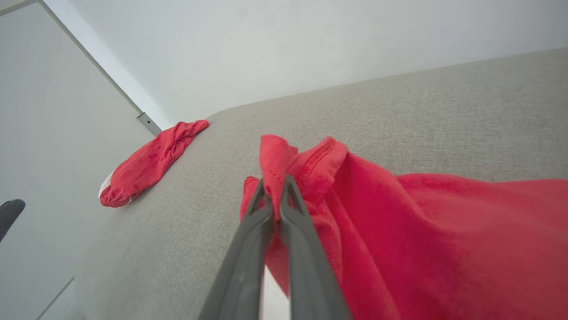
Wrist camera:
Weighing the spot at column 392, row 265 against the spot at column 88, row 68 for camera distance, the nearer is the spot at column 392, row 265.
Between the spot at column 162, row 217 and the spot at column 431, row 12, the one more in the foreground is the spot at column 162, row 217.
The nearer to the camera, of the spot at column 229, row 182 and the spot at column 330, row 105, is the spot at column 229, row 182.
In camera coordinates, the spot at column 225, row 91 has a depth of 0.748 m.
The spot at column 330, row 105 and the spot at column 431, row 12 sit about 0.259 m from each other.
